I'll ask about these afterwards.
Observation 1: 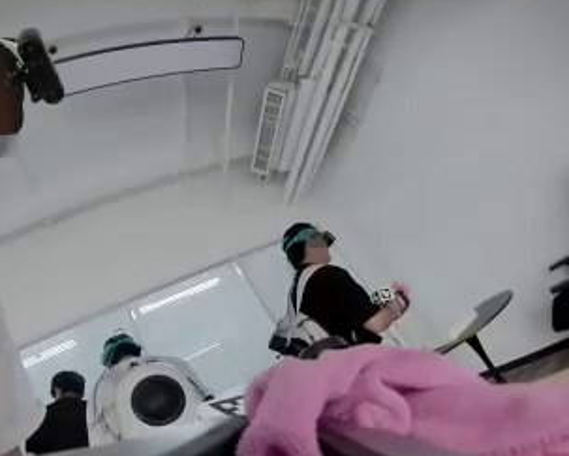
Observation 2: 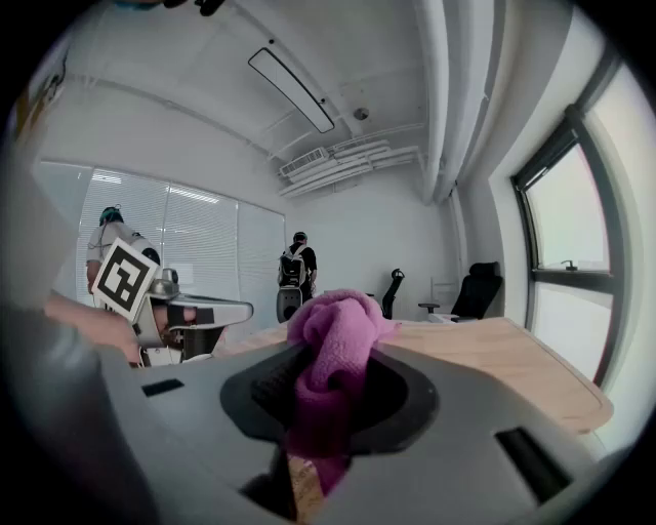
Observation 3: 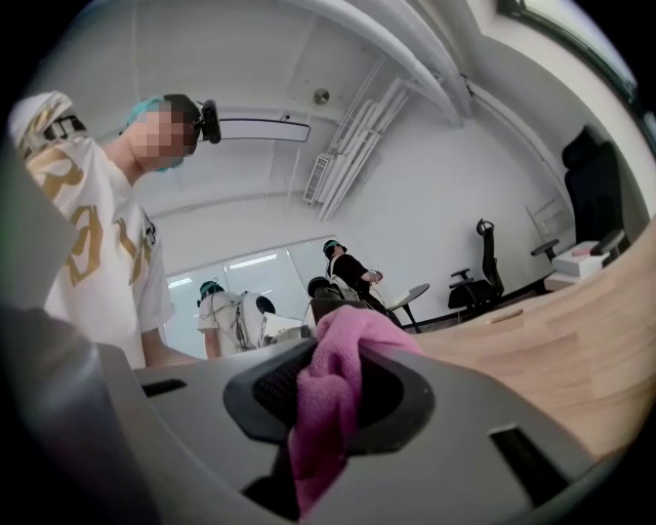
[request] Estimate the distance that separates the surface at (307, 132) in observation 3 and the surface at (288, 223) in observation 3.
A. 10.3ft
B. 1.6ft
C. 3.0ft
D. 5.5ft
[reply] D
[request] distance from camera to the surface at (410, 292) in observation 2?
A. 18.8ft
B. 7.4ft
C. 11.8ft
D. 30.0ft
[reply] B
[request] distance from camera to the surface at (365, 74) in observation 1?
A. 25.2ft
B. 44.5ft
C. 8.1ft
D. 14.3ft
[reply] C
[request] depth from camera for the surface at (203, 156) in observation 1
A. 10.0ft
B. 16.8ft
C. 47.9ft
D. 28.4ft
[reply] A
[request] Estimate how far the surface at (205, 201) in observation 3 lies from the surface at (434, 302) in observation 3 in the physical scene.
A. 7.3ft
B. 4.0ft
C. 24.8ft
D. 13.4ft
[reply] D
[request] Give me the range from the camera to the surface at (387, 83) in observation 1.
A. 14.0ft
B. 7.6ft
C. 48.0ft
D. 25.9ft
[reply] B
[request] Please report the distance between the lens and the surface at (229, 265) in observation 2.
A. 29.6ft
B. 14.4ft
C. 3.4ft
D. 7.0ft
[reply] D
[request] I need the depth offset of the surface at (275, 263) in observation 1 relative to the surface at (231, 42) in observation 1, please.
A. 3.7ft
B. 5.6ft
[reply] A
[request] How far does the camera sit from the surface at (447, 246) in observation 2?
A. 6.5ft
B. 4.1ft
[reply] A
